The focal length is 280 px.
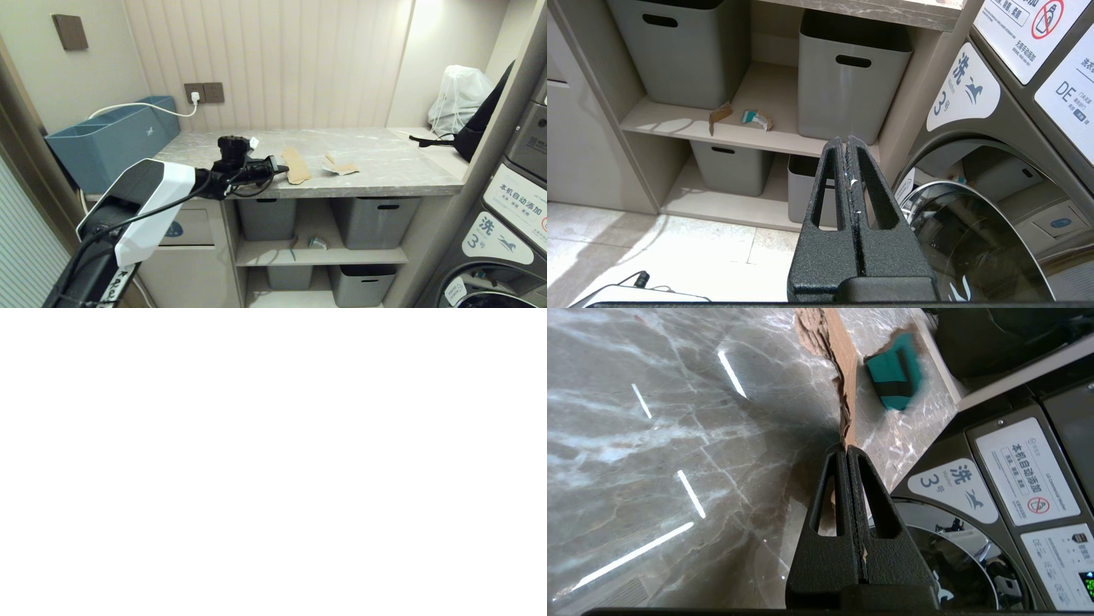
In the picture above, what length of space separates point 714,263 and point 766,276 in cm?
18.0

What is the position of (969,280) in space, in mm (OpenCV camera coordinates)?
(176, 147, 322)

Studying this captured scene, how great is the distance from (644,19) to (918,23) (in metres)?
0.59

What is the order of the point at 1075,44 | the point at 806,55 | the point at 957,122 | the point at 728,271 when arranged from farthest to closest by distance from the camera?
the point at 728,271
the point at 806,55
the point at 957,122
the point at 1075,44

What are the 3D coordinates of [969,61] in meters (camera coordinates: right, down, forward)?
(0.192, -0.120, 0.353)

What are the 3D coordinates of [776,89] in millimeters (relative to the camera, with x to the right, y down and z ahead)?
(-139, -212, 904)

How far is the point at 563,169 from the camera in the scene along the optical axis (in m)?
0.84

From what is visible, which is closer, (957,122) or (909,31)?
(957,122)

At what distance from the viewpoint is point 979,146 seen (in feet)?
1.04

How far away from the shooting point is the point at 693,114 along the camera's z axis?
784mm

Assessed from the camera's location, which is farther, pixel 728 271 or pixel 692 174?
pixel 692 174

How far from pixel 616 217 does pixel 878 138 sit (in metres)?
0.95

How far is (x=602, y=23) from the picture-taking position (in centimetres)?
62.2

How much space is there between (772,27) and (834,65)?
438mm

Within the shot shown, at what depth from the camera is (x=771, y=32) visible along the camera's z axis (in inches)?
36.97

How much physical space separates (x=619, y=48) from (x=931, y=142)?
2.476 ft

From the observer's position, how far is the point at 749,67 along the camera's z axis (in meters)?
0.96

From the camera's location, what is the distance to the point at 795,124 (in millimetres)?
812

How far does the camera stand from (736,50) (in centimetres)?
80.9

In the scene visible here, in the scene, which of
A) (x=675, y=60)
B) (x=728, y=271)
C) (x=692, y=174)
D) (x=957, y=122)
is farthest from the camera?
(x=692, y=174)

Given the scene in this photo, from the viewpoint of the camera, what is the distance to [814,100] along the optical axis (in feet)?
2.24

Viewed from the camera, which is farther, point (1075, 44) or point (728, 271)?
point (728, 271)

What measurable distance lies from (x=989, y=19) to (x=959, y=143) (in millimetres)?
151
